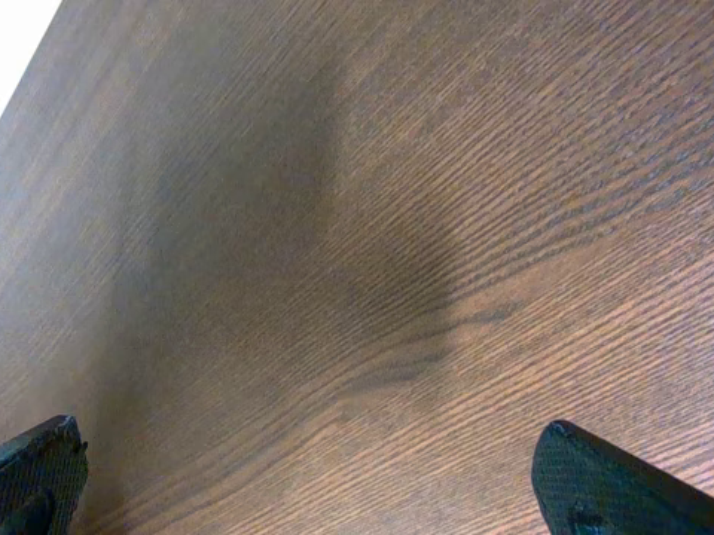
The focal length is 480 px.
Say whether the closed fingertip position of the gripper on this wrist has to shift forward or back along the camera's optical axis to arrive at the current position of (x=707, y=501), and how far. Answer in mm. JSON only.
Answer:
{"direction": "back", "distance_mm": 27}

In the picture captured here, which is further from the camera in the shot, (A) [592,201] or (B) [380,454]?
(B) [380,454]

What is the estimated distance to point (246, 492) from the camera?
0.891 ft

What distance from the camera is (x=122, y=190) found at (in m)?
0.339

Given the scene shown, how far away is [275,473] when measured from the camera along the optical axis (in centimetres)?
26.2

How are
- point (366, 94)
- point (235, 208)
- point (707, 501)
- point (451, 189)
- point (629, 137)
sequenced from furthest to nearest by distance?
point (235, 208) → point (366, 94) → point (451, 189) → point (629, 137) → point (707, 501)

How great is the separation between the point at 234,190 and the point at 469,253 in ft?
0.479

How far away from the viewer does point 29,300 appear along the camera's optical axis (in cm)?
40.2

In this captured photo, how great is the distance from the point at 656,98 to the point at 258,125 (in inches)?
7.54

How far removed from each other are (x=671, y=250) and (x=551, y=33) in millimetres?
97

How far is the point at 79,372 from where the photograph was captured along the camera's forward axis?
0.358 m

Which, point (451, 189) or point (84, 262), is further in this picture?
point (84, 262)

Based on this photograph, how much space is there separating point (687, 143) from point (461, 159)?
8.0 cm

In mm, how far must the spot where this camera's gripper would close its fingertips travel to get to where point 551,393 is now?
136

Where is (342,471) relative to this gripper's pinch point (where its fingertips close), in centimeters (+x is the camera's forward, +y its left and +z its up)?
(14.8, -0.2, -6.8)

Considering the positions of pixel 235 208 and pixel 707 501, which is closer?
pixel 707 501

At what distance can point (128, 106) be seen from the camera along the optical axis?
0.340 m

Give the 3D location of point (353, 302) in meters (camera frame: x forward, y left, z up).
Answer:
(0.243, 0.002, -0.017)

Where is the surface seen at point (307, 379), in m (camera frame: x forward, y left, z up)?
(0.255, 0.027, -0.059)

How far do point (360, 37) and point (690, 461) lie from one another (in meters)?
0.227

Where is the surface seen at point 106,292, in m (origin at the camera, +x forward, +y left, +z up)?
(0.344, 0.188, -0.018)

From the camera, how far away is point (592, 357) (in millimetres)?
192

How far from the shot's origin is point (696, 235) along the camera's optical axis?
0.178 meters

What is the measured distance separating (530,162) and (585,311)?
0.207 feet

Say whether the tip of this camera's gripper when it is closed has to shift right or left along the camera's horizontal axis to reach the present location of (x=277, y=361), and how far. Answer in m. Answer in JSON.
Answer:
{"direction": "left", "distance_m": 0.035}

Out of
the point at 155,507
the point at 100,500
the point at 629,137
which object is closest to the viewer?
the point at 629,137

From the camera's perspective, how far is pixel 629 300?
0.613 feet
